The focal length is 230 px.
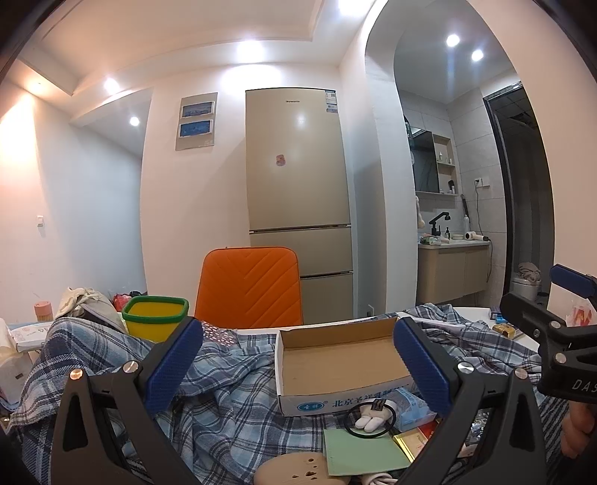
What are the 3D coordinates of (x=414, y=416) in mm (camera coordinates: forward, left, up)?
(167, -118, -169)

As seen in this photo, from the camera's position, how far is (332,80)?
5.242 ft

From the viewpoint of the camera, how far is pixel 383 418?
0.632 ft

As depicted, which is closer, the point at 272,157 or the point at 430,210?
the point at 272,157

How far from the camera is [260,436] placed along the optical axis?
0.639ft

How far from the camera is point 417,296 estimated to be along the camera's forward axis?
1495 mm

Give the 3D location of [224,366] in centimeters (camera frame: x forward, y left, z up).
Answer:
(31.7, 11.6, -18.1)

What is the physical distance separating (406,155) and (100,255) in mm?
3431

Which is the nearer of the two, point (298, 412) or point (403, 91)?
point (298, 412)

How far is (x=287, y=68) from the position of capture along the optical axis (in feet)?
5.03

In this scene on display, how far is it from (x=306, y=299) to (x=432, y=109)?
2265 mm

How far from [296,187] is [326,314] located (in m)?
0.69

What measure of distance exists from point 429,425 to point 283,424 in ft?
0.55

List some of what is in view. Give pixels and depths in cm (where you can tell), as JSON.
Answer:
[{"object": "white plush charm", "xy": [370, 416], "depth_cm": 20.0}, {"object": "green card", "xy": [358, 452]}, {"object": "orange chair", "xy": [250, 287], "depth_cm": 71.5}, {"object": "blue plaid cloth", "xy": [224, 402], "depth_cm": 23.2}]

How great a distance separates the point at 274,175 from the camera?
3.631 feet

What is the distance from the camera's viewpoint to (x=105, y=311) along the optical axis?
0.33 metres

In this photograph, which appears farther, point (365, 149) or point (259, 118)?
point (365, 149)

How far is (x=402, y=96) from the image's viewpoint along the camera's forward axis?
5.556 feet
